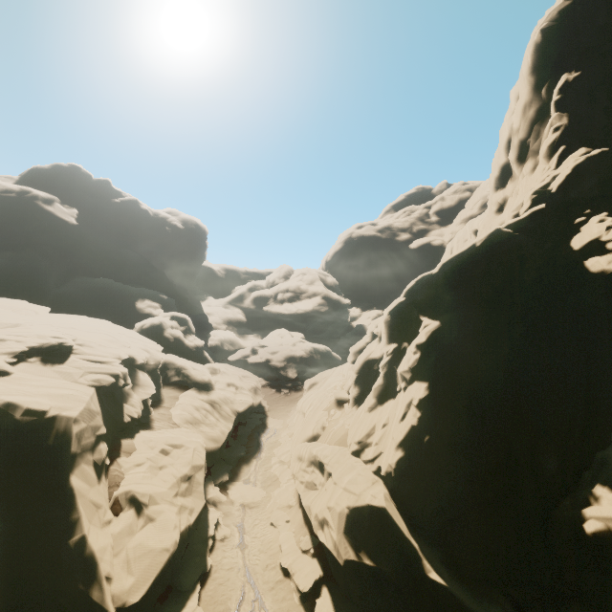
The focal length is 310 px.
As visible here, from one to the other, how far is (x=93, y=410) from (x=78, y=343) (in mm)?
6708

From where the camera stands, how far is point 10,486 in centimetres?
1225

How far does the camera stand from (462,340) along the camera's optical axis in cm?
1527

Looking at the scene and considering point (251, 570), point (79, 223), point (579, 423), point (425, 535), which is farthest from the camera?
point (79, 223)

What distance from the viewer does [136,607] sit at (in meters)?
12.1

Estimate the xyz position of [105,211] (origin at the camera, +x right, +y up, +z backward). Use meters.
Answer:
(-38.24, 17.98, -58.41)

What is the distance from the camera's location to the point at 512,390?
13648 millimetres

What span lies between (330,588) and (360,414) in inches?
378

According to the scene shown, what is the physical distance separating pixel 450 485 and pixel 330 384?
17.8 m

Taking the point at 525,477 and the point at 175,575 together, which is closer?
the point at 525,477

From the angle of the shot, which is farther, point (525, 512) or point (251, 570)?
point (251, 570)

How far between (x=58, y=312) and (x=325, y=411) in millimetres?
36671

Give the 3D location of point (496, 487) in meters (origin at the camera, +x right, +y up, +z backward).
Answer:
(7.90, -7.50, -12.67)

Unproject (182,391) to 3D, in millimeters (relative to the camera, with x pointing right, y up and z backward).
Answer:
(-11749, -8120, -29031)

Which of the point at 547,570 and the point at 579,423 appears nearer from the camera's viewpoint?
the point at 547,570

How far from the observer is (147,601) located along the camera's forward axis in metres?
12.8

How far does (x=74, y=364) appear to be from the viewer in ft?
61.4

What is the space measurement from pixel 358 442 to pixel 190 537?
35.0 ft

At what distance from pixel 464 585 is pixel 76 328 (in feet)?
91.6

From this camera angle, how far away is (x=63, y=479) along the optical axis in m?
13.3

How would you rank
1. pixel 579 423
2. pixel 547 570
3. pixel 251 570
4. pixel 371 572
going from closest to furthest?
1. pixel 547 570
2. pixel 579 423
3. pixel 371 572
4. pixel 251 570

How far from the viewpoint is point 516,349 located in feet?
47.7

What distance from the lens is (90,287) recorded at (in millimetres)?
44562
